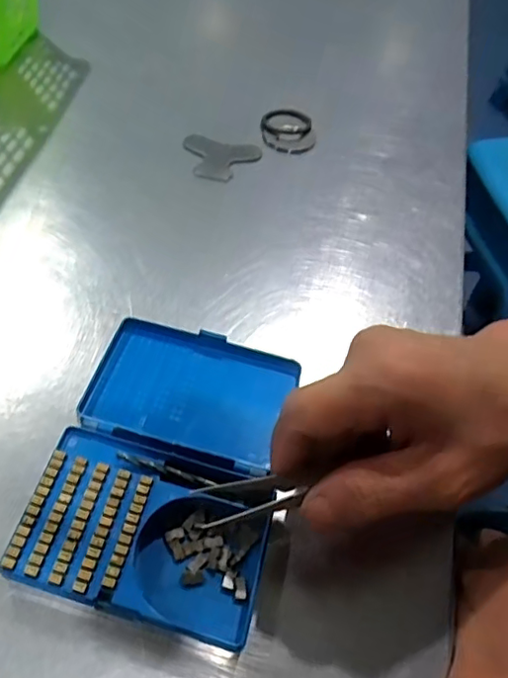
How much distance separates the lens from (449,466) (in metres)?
0.217

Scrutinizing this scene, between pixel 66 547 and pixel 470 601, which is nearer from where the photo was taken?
pixel 66 547

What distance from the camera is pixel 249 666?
24.5 cm

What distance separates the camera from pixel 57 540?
0.788 feet

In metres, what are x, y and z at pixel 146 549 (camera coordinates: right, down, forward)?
(-0.048, 0.093, 0.261)

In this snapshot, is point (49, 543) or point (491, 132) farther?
point (491, 132)

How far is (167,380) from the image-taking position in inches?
12.31

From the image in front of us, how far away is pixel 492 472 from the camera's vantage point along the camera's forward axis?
220 millimetres

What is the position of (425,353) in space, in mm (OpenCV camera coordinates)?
(63, 5, 219)

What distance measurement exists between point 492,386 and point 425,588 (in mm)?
168

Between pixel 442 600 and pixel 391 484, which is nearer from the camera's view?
pixel 391 484

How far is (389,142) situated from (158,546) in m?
0.367

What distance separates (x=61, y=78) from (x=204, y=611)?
1.450ft

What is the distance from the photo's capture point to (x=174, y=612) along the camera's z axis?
9.75 inches

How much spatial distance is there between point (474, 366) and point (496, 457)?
0.033 meters

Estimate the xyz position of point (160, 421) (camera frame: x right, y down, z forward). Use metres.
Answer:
(-0.048, 0.042, 0.297)

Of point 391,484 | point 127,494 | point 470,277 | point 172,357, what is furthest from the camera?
point 470,277

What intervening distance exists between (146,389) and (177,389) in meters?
0.016

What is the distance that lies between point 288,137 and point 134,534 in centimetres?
33.6

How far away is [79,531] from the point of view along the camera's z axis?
0.244m

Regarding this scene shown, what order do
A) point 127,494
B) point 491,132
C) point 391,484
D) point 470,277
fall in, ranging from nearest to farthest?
1. point 391,484
2. point 127,494
3. point 470,277
4. point 491,132

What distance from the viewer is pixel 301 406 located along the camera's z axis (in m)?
0.224

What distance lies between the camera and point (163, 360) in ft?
1.049
